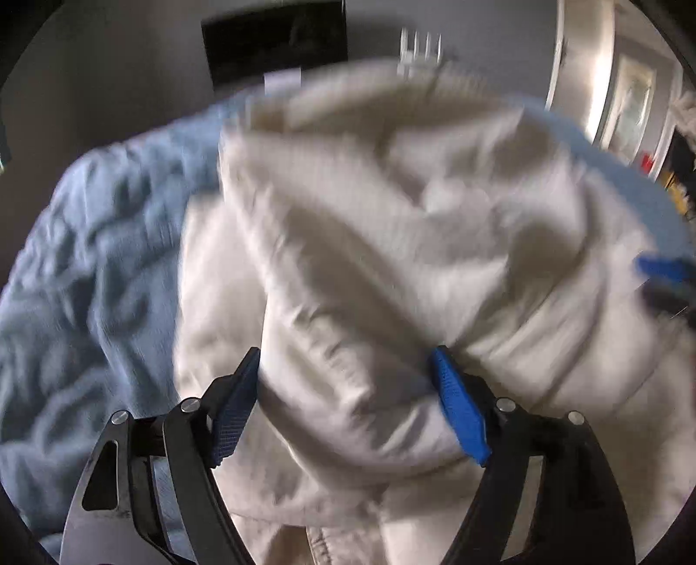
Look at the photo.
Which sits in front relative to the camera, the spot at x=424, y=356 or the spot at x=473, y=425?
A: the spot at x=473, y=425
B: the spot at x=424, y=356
A: the spot at x=473, y=425

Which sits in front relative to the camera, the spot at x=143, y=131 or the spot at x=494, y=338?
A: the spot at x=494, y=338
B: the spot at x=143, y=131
A: the spot at x=494, y=338

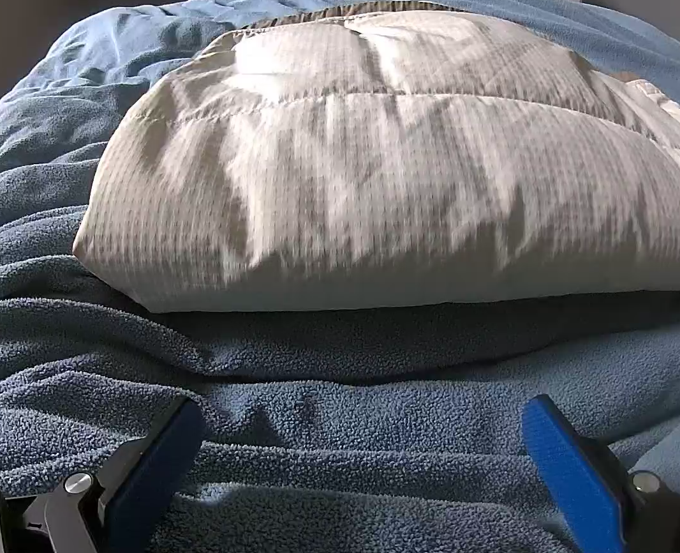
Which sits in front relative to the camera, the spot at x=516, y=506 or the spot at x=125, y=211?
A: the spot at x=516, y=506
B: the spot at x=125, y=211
A: the spot at x=516, y=506

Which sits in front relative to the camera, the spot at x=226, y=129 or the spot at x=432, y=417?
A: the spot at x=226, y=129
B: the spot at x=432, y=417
B: the spot at x=432, y=417

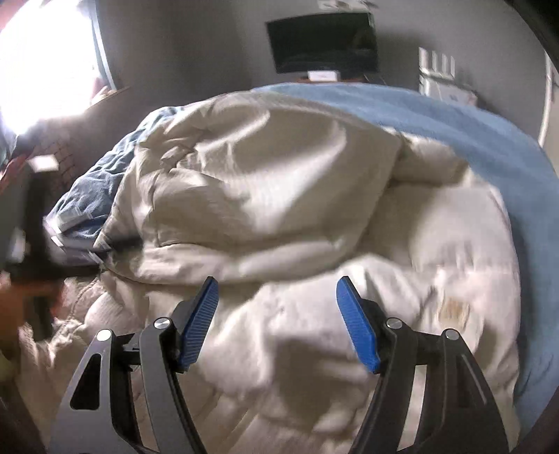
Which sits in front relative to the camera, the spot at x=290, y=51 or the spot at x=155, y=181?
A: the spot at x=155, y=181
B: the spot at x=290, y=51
A: the spot at x=155, y=181

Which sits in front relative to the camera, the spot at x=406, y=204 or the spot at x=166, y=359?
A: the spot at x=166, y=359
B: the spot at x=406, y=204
A: the spot at x=166, y=359

